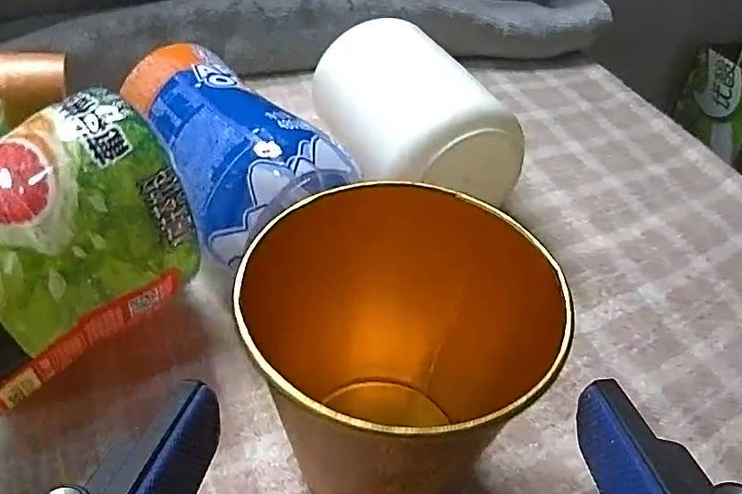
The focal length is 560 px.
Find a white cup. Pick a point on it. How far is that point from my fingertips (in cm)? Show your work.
Where the fingertips would meet: at (398, 383), depth ≈ 13.1 cm
White cup: at (424, 108), depth ≈ 21.8 cm
Ahead = object depth - fingertip depth = 21.8 - 13.1 = 8.7 cm
Right of the fingertips ≈ 1.0 cm
Down from the fingertips ≈ -8.6 cm
Straight-line distance = √(ahead² + right² + down²) = √(8.7² + 1.0² + (-8.6)²) = 12.3 cm
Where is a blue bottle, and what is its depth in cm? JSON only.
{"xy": [248, 153], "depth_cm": 18.1}
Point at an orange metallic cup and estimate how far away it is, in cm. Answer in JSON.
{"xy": [401, 343], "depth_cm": 16.2}
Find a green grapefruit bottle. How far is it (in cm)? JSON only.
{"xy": [49, 226], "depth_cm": 13.5}
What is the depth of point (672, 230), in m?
0.28
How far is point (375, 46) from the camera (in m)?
0.25
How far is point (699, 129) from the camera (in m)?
0.65
